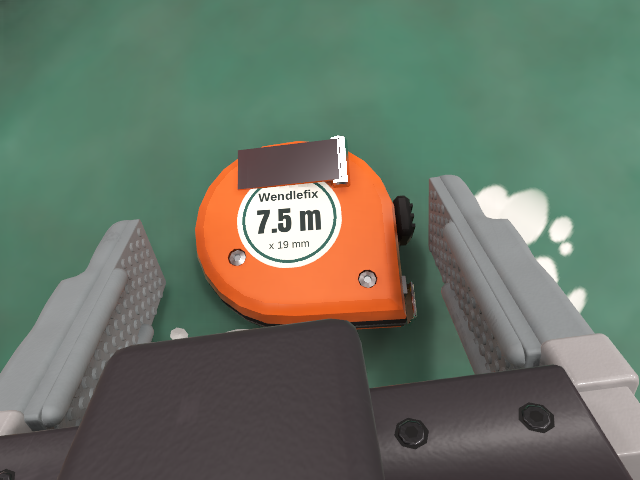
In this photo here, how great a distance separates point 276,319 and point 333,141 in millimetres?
65

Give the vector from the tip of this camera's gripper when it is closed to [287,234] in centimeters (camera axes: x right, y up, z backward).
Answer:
(-0.1, -0.1, 0.2)

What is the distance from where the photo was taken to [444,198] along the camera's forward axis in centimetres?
13.6

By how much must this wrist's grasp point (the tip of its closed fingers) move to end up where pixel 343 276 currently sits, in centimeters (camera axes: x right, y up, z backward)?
(1.8, -1.4, 0.9)

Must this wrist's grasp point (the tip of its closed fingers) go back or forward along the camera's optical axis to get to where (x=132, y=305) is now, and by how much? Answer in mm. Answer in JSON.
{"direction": "back", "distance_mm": 21}

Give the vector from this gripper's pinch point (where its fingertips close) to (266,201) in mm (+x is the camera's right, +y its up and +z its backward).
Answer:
(-8, 11, -2)

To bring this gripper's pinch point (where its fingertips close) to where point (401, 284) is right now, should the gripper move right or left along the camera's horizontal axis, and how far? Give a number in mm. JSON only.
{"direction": "right", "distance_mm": 37}

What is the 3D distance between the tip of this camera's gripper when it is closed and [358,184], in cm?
2.9

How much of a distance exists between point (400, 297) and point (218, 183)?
7.5cm

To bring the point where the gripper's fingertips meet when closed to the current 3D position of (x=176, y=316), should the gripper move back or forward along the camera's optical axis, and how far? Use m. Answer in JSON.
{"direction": "forward", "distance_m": 0.026}

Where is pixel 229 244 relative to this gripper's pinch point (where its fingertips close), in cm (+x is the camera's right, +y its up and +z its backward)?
(-2.0, -0.4, 0.2)

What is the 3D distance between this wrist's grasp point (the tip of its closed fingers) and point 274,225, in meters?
0.006

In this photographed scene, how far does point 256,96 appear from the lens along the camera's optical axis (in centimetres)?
21.8

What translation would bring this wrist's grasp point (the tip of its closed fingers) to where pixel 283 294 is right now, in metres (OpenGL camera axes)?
(-0.002, -0.020, 0.009)

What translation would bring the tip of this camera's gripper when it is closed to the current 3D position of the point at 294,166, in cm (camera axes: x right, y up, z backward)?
(0.1, 2.3, -0.4)

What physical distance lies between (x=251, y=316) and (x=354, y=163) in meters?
0.06

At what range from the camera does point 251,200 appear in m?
0.16

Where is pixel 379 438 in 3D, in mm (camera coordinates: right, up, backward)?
(9, -28, -66)

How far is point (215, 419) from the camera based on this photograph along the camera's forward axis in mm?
46

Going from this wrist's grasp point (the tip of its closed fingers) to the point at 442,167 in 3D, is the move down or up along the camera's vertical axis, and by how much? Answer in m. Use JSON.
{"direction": "up", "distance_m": 0.029}
